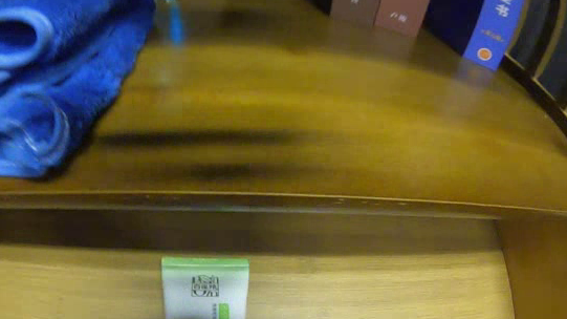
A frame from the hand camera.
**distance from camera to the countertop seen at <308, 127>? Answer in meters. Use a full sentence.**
The camera sees the countertop seen at <308, 127> at a depth of 0.145 m.

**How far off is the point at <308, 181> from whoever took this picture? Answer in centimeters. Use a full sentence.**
In camera coordinates, the point at <308, 181> has a depth of 12.3 cm.

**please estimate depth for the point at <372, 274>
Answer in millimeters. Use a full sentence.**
The estimated depth of the point at <372, 274> from the camera is 228 mm.

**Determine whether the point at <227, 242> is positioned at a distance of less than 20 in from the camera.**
Yes.

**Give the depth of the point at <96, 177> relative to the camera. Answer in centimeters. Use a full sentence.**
From where the picture was taken, the point at <96, 177> is about 10.8 cm away.

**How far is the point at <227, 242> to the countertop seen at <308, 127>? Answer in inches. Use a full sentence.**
The countertop seen at <308, 127> lies at a distance from the point at <227, 242> of about 4.8 in.

